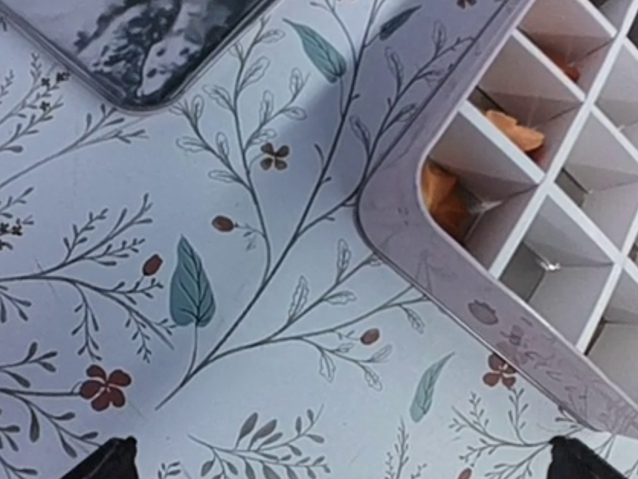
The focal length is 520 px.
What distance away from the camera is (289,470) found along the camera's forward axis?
18.9cm

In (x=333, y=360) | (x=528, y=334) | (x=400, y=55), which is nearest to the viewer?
(x=528, y=334)

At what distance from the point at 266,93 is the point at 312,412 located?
12.7 cm

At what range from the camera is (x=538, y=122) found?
0.673 ft

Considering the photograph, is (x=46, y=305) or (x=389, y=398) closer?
(x=46, y=305)

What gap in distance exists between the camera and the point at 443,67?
0.732 ft

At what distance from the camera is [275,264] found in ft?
0.644

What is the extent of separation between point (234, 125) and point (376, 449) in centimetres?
14.0

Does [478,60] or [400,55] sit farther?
[400,55]

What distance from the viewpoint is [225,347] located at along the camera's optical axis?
189 millimetres

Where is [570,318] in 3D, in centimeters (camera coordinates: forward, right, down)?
(18.0, 9.5, 3.1)

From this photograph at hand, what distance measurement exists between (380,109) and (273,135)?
1.87 inches

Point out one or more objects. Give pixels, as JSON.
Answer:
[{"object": "box", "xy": [481, 311]}]

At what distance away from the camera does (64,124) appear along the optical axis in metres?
0.182

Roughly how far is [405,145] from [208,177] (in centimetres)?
7.5

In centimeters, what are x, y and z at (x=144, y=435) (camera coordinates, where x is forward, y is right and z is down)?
(17.8, -6.5, 7.3)

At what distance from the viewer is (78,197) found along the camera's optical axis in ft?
0.595

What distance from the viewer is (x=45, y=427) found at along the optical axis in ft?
0.555
